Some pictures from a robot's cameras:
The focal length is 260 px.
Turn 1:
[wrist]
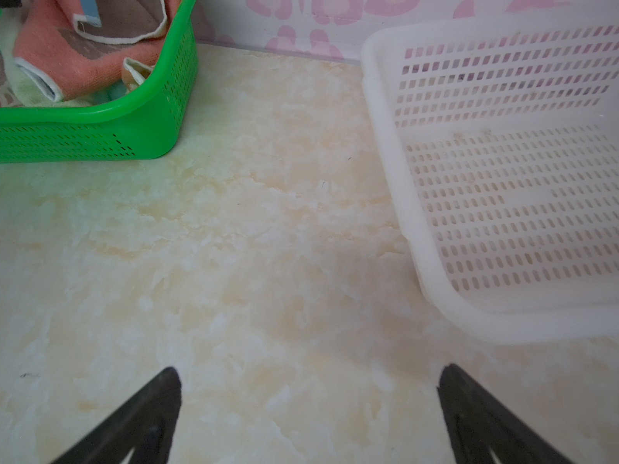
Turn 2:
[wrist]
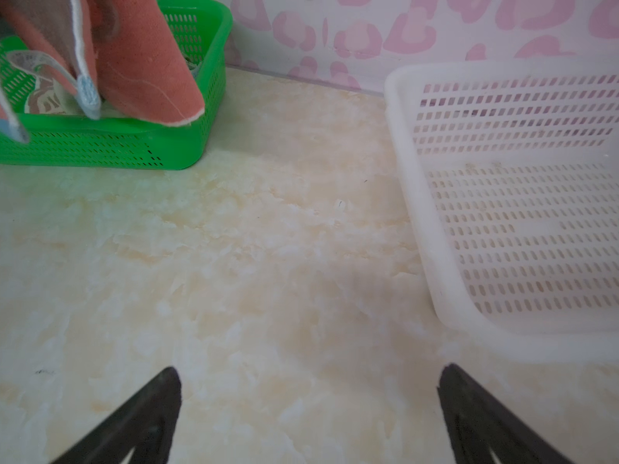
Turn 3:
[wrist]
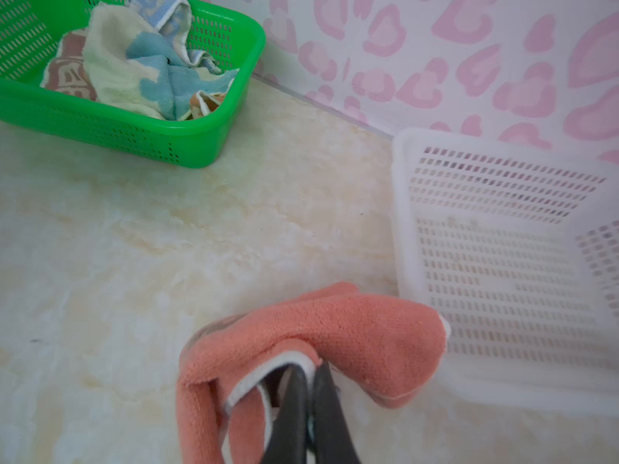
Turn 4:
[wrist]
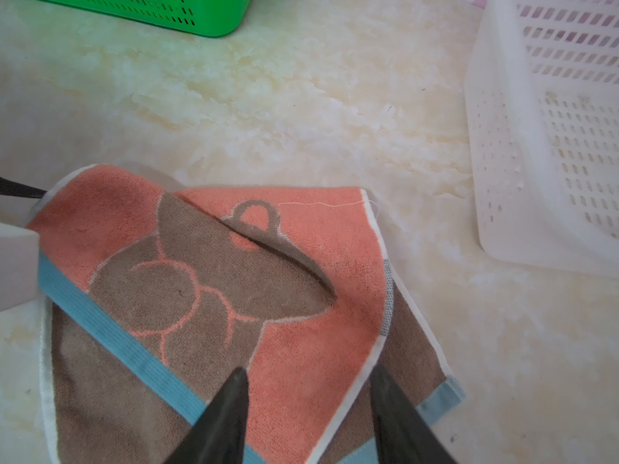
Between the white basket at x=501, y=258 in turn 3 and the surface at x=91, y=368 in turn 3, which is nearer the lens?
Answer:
surface at x=91, y=368 in turn 3
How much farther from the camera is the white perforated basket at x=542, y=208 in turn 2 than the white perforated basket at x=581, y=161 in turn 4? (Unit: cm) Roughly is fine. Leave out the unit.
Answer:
5
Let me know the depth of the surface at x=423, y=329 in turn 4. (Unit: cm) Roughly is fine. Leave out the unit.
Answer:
20
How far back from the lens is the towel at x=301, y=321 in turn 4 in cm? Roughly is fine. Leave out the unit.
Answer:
18
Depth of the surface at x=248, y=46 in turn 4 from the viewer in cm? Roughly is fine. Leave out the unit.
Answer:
30
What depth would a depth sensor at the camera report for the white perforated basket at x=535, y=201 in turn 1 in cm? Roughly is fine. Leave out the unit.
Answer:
27
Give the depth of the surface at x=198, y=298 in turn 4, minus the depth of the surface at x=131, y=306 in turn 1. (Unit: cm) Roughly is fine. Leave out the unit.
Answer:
-7
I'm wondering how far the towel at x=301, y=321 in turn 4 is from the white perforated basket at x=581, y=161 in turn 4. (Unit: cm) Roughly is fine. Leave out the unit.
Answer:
30
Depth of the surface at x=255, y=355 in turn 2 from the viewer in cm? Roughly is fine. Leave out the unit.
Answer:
24
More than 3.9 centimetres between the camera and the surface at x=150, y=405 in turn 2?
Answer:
yep
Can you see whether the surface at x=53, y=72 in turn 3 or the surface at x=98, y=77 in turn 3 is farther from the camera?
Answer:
surface at x=53, y=72 in turn 3
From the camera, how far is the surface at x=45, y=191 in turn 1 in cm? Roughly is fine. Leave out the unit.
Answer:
32
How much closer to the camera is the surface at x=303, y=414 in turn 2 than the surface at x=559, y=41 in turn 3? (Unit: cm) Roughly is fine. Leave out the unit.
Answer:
10
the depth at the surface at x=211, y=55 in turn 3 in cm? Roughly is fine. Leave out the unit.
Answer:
44
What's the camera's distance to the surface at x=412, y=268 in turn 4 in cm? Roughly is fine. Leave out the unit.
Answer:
22
